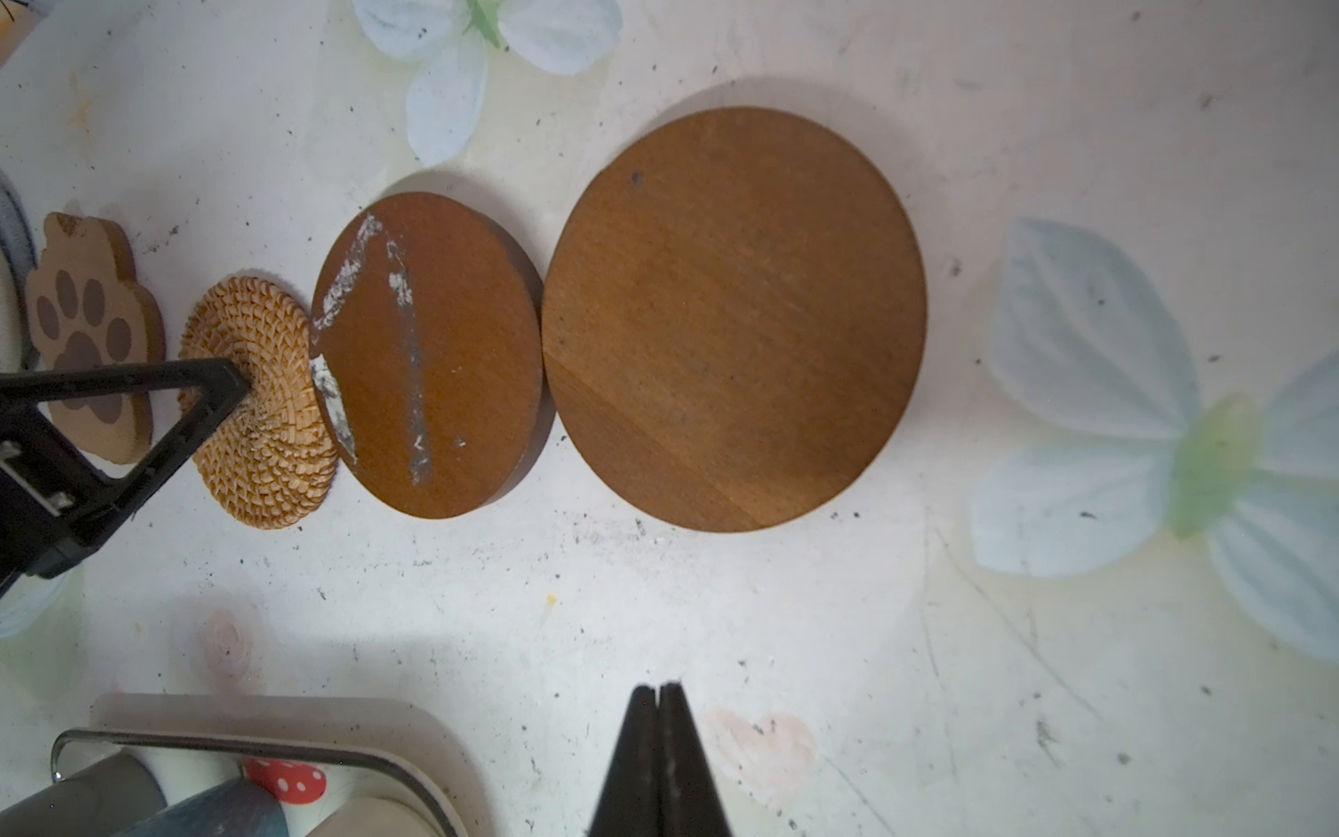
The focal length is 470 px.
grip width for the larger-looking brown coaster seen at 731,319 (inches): 4.3
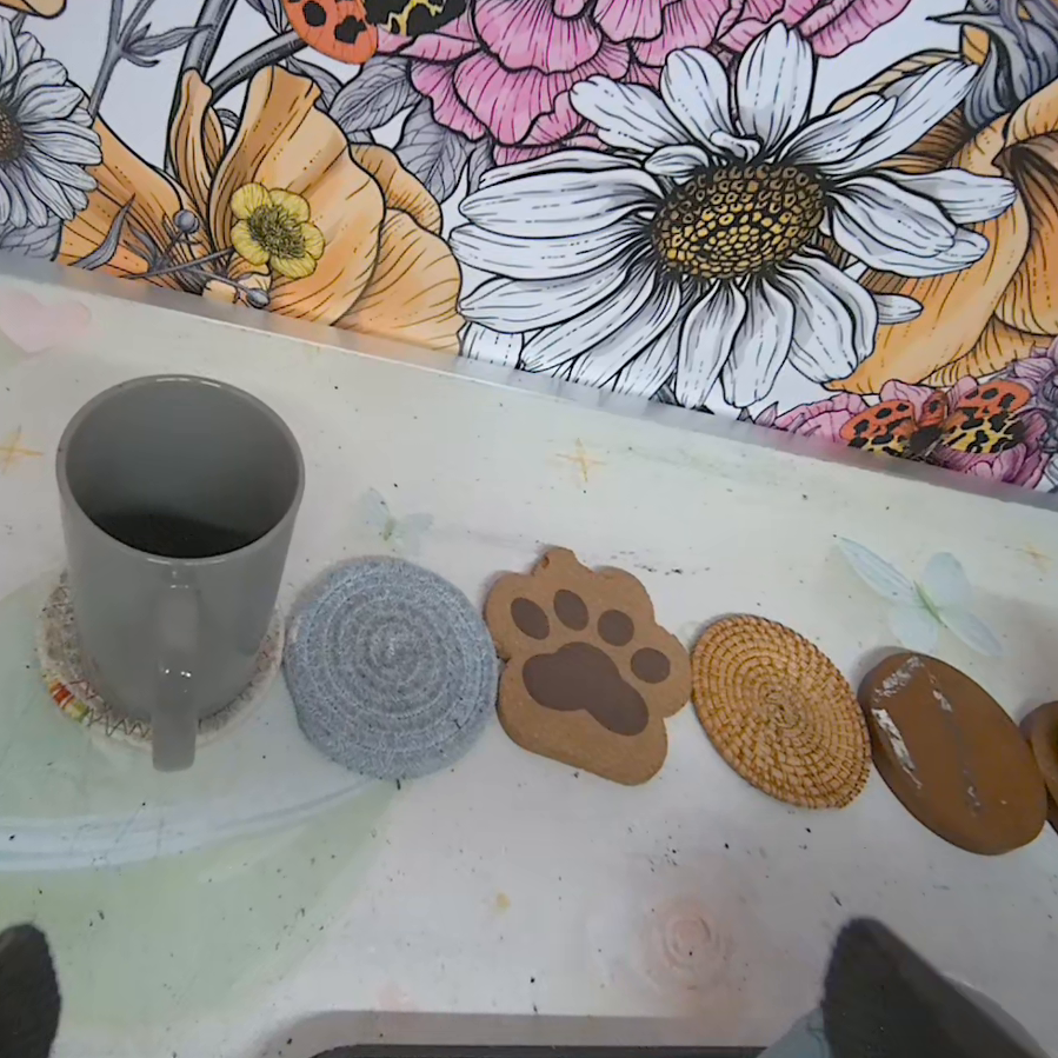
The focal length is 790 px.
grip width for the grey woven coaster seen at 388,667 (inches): 4.1
